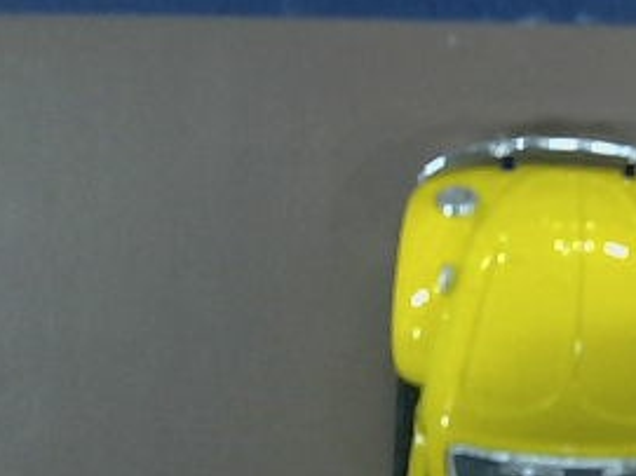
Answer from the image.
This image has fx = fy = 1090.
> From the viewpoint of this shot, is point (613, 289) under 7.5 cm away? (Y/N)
N
